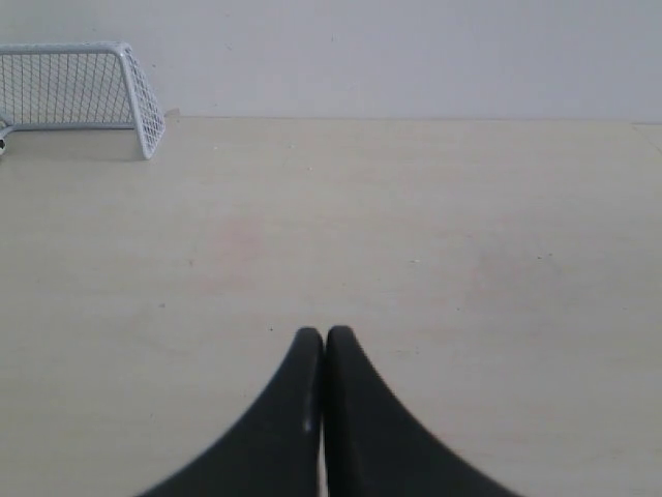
Input: In this picture, how far from the camera is pixel (325, 159)? Tell me briefly.
Output: The camera is 57.2 cm from pixel (325, 159).
Input: Which is nearer to us in this shot, pixel (226, 85) or pixel (102, 460)? Tell me briefly.
Output: Pixel (102, 460) is in front.
Input: Does pixel (215, 458) appear deeper in the image than pixel (163, 130)? Answer yes or no.
Output: no
Input: what depth is pixel (325, 155) at
Tell me briefly.
Output: Approximately 58.2 cm.
Input: Say how far pixel (325, 159) is from pixel (325, 155). Tell me briefly.
Output: approx 1.1 cm
Input: camera to pixel (262, 128) distance pls
Tell me briefly.
Output: I'd estimate 64.4 cm.
